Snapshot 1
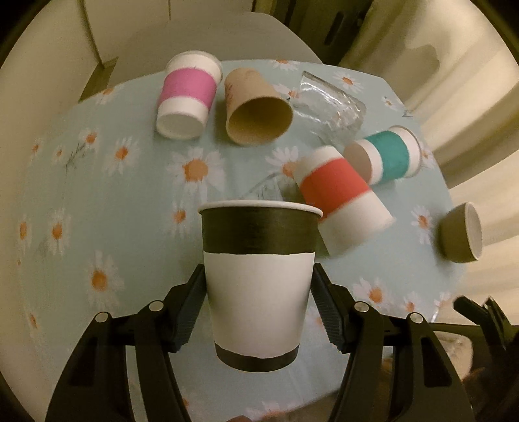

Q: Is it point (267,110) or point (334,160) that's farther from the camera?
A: point (267,110)
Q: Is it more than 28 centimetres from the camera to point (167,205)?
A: Nope.
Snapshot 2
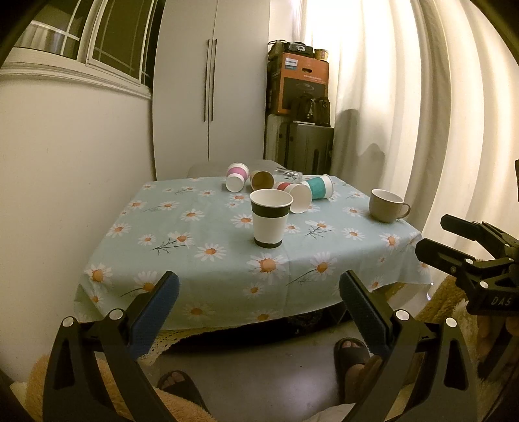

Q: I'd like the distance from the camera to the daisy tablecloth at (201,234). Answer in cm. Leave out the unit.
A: 39.5
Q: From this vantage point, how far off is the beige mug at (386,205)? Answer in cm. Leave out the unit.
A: 44.5
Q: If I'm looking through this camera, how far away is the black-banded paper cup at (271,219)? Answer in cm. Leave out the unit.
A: 32.9
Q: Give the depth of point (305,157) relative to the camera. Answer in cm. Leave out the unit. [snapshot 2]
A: 137.7
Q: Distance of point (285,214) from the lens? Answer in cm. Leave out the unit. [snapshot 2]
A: 33.3
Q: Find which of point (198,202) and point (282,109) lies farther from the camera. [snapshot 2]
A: point (282,109)
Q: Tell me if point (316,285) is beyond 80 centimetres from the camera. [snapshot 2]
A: Nope.
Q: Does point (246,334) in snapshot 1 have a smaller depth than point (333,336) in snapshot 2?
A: Yep.
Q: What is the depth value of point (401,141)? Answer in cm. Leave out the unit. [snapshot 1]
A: 18.2
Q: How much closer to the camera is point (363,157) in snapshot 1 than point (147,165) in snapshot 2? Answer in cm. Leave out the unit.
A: 130.0
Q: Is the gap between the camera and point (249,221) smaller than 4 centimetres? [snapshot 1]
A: Nope.
